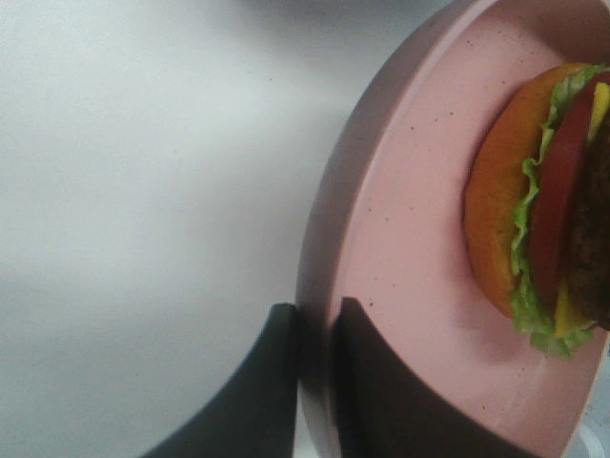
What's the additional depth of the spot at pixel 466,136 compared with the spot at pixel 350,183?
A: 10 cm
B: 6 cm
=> B
